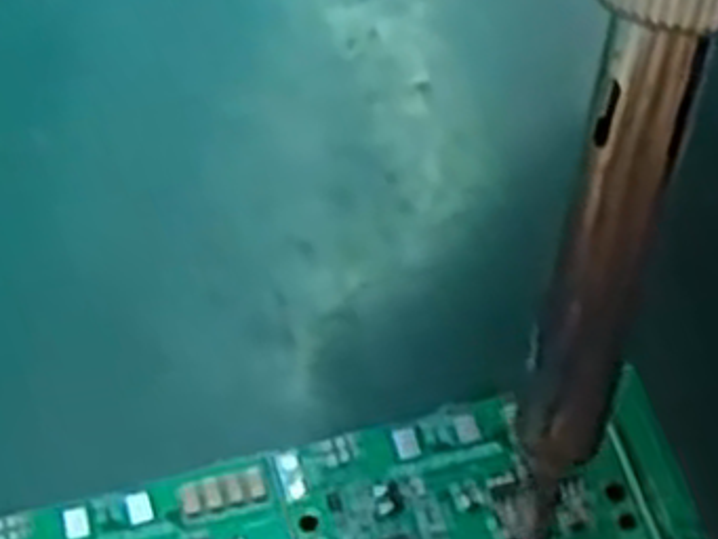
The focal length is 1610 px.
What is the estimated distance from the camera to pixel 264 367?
17.3 cm

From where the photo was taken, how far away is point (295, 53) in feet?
0.667

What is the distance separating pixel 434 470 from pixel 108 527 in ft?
0.108

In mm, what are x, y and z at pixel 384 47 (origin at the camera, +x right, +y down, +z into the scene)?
(3, -28, 202)

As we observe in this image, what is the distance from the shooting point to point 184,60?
206 millimetres

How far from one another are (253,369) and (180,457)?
0.042 ft

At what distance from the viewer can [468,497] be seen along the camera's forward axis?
0.161 metres

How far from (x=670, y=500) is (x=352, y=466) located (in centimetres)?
3.1

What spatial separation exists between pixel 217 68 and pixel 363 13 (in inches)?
0.78

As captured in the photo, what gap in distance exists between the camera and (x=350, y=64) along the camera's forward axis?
0.201 m

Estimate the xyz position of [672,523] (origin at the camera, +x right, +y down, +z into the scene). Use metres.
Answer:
(0.030, 0.025, 0.160)

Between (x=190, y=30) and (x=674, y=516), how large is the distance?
91 millimetres

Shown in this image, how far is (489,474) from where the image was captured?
0.534 ft

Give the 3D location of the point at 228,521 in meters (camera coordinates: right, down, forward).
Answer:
(-0.013, 0.025, 0.159)

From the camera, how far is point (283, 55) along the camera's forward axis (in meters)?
0.204

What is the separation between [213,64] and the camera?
205 mm

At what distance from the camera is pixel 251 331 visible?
0.176 meters
